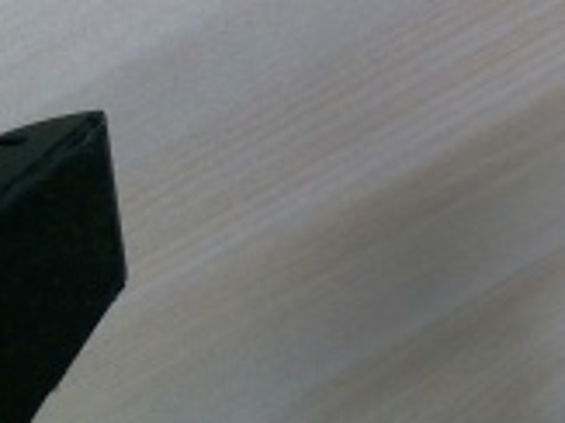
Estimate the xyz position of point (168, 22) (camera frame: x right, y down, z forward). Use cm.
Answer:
(-2.3, -4.0, 16.2)

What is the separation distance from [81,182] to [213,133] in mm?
71

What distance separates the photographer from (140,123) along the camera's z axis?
16.3cm

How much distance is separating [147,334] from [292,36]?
6.7 centimetres

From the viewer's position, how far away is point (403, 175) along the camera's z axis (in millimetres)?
154

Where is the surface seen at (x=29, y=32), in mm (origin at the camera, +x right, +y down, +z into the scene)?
(-52, -38, 167)

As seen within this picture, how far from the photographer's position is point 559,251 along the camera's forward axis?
0.148 meters

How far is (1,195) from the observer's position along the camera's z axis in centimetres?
7.9

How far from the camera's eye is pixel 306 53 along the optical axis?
157 mm

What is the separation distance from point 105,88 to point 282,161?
0.131 feet

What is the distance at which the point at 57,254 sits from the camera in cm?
8.7

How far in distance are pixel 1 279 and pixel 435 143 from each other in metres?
0.096

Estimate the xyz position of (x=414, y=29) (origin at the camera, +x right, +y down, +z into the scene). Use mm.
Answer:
(27, -38, 153)

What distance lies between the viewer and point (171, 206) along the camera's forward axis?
0.162 metres

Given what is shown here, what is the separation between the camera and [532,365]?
0.490ft

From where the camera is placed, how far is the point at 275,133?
0.520 feet

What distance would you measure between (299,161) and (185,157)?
0.077 feet

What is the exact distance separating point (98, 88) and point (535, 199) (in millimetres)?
93
